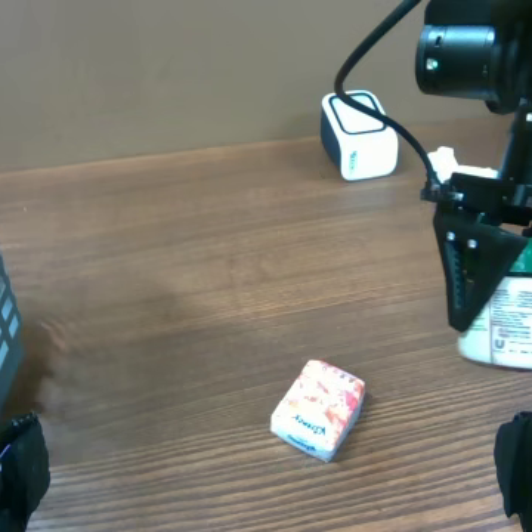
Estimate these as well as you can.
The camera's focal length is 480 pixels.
Prompt: The green-lidded jar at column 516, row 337 would end up on which side, left or right, if the picture were turned through 180°?
Response: left

Prompt: Mirror this picture across its horizontal midline: is the green-lidded jar now left or right of centre?
Response: right

